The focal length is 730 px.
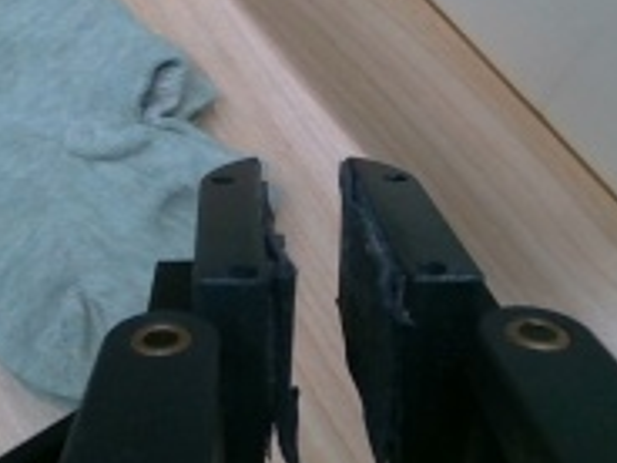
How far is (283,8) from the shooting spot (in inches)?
8.08

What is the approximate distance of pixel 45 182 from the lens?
186 millimetres

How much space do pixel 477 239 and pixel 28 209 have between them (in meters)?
0.115

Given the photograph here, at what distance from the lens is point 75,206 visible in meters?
0.185

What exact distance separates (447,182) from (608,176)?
3.8 centimetres

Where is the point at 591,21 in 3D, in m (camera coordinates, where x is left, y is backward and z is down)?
(-0.058, -0.152, -0.043)

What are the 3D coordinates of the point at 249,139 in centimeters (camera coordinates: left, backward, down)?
(1.6, -19.3, -2.5)

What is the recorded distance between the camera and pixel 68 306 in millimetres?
176

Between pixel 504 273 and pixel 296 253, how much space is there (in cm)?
5.1

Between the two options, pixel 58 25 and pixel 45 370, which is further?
pixel 58 25

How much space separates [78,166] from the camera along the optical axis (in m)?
0.188

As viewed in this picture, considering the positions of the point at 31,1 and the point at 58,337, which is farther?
the point at 31,1

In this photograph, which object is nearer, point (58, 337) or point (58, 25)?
point (58, 337)

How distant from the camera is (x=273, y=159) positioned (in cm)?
19.2

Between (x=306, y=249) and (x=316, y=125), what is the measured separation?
3.5cm

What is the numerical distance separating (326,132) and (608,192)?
73 millimetres

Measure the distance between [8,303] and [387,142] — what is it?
0.105 m

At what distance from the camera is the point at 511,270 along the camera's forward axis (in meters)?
0.187

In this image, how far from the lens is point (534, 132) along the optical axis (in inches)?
7.76

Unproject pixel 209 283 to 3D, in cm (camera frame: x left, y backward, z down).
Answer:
(1.0, -7.4, 0.5)

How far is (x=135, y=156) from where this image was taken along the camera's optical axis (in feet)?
0.620
